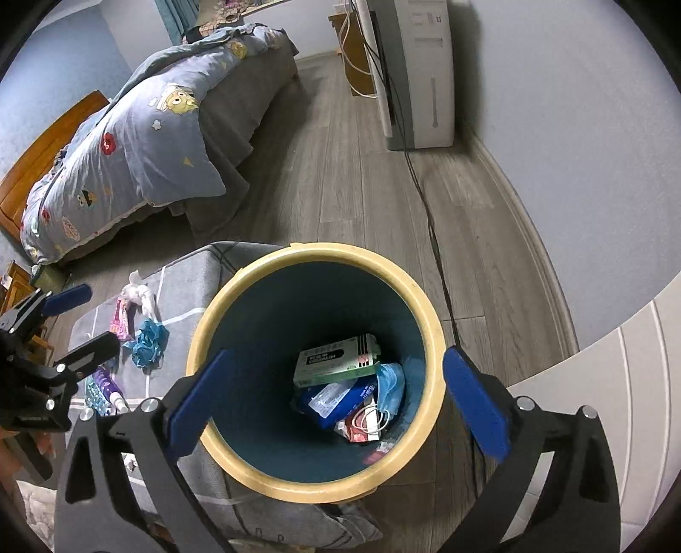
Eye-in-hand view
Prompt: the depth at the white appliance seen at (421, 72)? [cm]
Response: 54.1 cm

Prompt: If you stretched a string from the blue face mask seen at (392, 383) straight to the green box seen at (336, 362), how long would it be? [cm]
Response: 9.2 cm

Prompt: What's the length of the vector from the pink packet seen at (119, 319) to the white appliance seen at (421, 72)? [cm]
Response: 93.2 cm

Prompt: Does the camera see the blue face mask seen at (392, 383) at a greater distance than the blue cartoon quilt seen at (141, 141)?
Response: nope

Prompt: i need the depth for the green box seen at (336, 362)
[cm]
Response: 38.9 cm

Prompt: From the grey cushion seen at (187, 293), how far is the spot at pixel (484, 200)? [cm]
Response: 70.9 cm

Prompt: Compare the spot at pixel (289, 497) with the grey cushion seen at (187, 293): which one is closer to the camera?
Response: the spot at pixel (289, 497)

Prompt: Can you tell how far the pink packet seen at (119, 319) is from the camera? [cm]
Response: 34.3 cm

